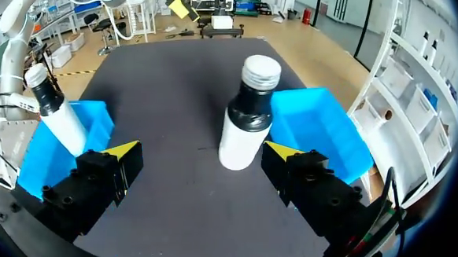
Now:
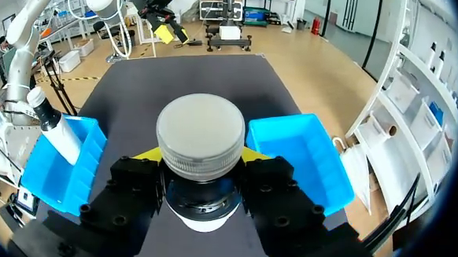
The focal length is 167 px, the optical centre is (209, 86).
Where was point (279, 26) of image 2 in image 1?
[270, 16]
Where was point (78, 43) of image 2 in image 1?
[68, 38]
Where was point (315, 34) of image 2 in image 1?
[306, 24]
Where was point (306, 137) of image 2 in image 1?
[319, 110]
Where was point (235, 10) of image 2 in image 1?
[227, 0]
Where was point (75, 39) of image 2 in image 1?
[65, 35]
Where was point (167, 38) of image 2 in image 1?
[182, 11]
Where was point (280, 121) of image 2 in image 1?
[296, 94]
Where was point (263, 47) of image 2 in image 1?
[255, 36]
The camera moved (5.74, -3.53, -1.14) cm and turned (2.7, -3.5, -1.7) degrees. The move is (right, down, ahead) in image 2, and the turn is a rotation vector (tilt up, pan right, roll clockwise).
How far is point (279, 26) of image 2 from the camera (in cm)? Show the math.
Match in image 1: (270, 16)
Lens distortion: too large to triangulate
Depth ≈ 378.1 cm
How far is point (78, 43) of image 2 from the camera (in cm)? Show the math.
Match in image 1: (68, 38)
Lens distortion: too large to triangulate
Depth ≈ 244.8 cm
